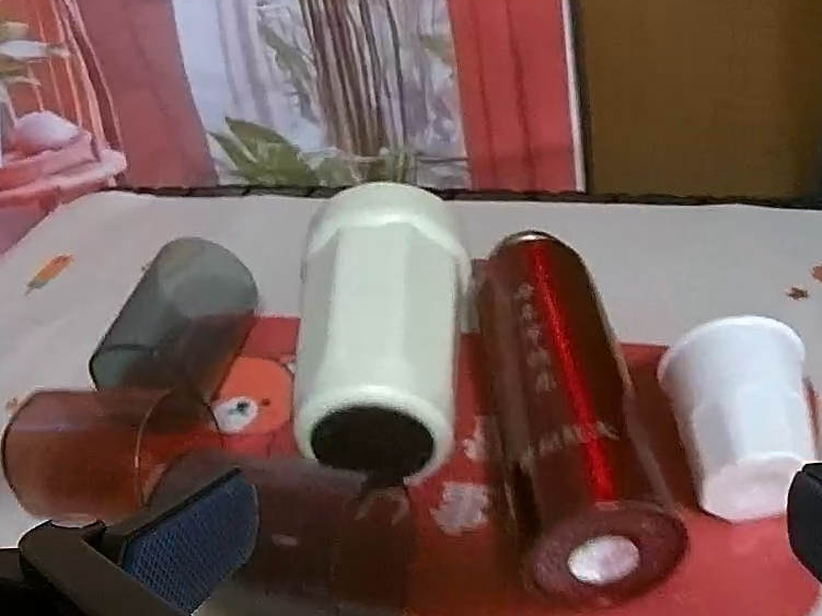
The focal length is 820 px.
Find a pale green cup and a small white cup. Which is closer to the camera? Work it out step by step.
Pale green cup: at (375, 329), depth ≈ 34.6 cm
Small white cup: at (742, 417), depth ≈ 30.9 cm
Depths: 30.9 < 34.6
Closer: small white cup
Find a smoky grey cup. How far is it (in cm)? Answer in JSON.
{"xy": [173, 324], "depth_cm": 40.3}
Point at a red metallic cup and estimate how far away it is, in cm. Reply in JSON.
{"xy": [567, 428], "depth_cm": 30.4}
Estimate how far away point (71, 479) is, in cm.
31.6
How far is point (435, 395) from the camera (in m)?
0.336
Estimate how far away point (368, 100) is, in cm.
77.7
